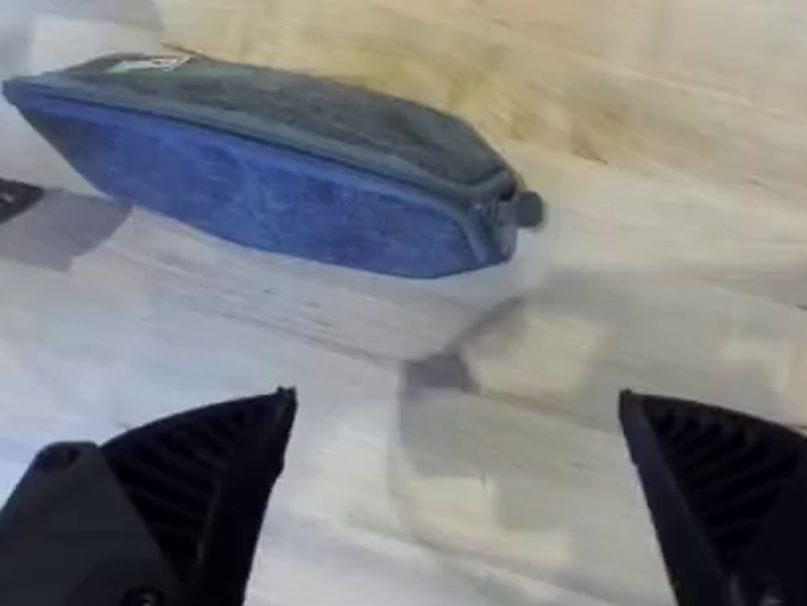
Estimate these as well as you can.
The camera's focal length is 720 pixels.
How long is the bag at column 308, row 166?

about 10.0 inches

Am I right that the bag at column 308, row 166 is wider than 2 inches?

yes

